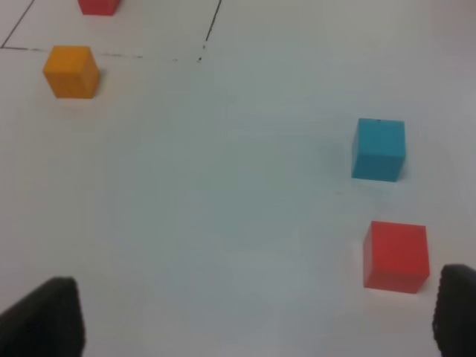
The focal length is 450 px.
### Exceeds 1 in in width: the red block at (396, 255)? Reply YES or NO.
YES

### Which is at a greater distance from the camera, the nearby blue block at (379, 149) or the red block at (396, 255)?
the nearby blue block

### Quick one: is the nearby blue block at (379, 149) under 3.1 in wide? Reply YES or NO.
YES

